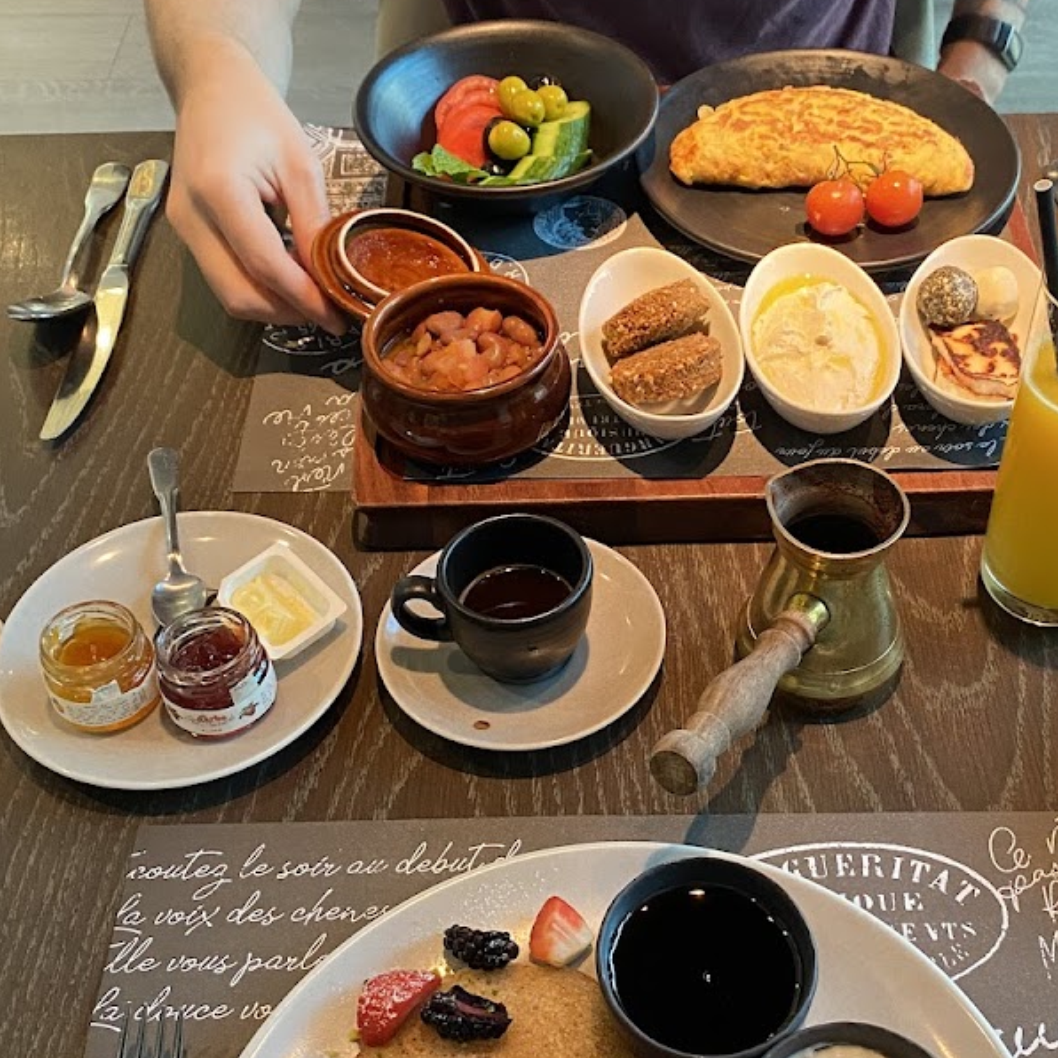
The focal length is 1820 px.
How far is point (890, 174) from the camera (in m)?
0.906
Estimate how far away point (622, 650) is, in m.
0.737
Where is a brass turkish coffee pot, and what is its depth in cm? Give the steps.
Pixel: (805, 615)
Edge pixels: (689, 794), (886, 474)
Apparent size = sqrt((886 - 689)^2 + (794 - 474)^2) = 376 px
True size: about 14.3 cm
Distance = focal length * true size / apparent size = 1820 * 14.3 / 376 = 69.2 cm
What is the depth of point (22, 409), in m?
0.839
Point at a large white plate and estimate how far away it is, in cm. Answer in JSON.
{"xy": [132, 584], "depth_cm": 76.1}
